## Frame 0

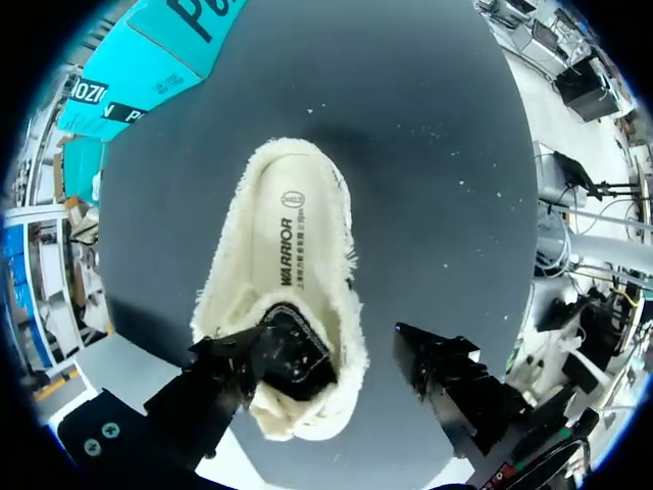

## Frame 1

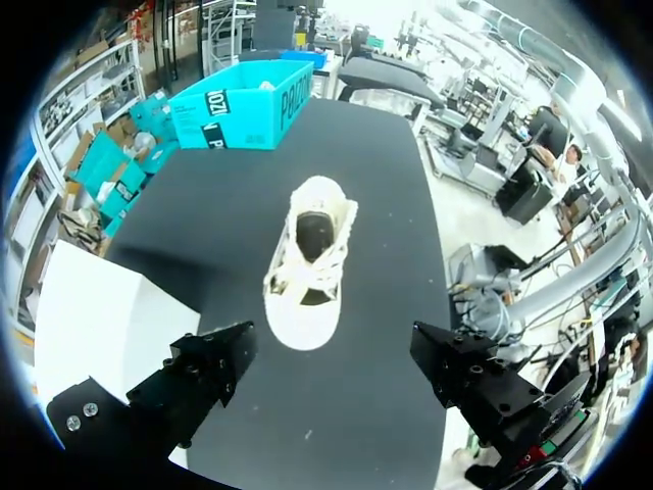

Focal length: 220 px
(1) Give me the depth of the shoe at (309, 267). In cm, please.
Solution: 23 centimeters.
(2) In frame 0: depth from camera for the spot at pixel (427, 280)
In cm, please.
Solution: 17 centimeters.
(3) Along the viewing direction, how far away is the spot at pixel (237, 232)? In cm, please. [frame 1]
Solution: 33 centimeters.
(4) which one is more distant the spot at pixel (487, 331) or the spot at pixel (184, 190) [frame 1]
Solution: The spot at pixel (487, 331).
